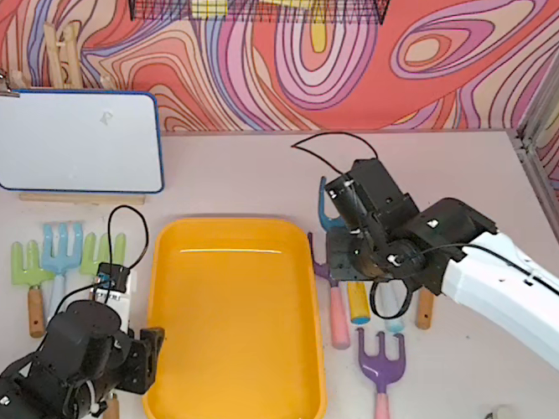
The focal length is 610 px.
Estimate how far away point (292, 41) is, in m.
1.116
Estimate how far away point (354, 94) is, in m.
1.203
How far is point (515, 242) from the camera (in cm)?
54.6
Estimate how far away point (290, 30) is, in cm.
109.7
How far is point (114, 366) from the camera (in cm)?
67.7
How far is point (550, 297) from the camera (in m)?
0.501
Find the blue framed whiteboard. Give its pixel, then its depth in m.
(102, 142), 0.994 m
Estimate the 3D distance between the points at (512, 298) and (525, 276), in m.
0.024
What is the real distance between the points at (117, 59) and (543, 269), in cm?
82.6
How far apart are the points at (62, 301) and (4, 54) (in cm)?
68.3
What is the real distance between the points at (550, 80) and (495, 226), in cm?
77.1
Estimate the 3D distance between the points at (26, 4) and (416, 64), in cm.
71.5
